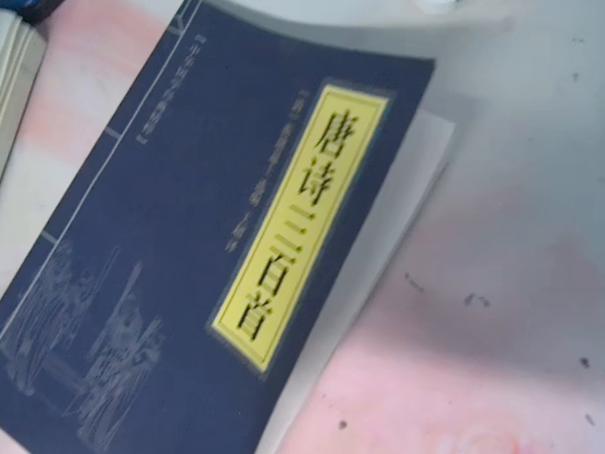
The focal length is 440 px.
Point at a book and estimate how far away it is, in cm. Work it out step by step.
Pixel: (202, 267)
Edge pixels: (72, 183), (337, 341)
Apparent span = sqrt((337 - 72)**2 + (341 - 183)**2) = 309 px
Actual span ~ 13.5 cm
Depth = focal length * actual span / apparent span = 440 * 13.5 / 309 = 19.2 cm
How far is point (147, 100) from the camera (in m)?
0.20
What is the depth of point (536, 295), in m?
0.17
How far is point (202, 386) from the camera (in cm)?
17.2
